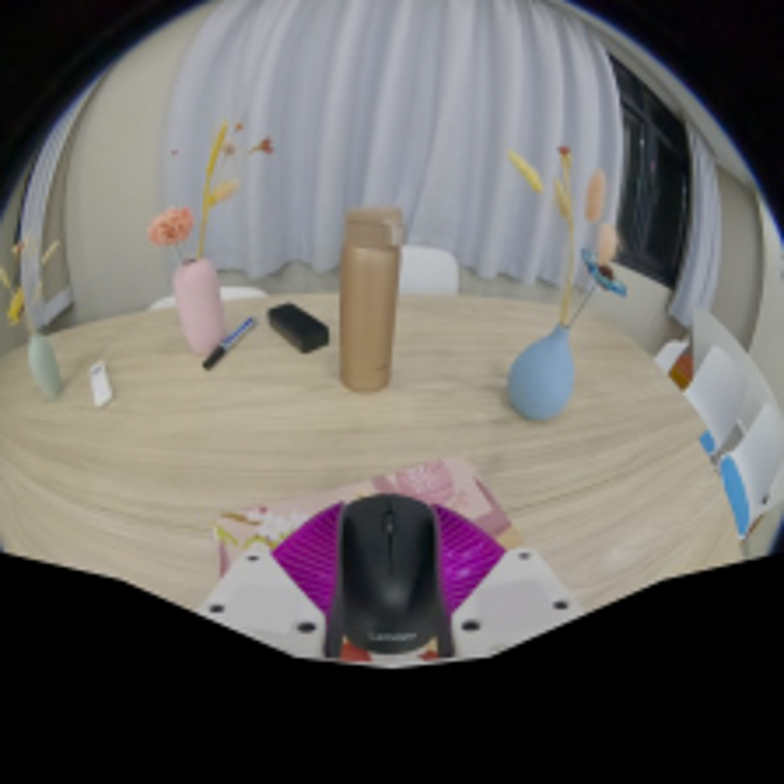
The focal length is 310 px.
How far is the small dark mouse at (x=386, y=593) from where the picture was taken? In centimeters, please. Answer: 10.2 centimeters
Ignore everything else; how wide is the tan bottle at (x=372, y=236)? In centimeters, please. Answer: 5.8 centimeters
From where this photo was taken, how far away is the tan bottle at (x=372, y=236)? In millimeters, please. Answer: 256 millimeters
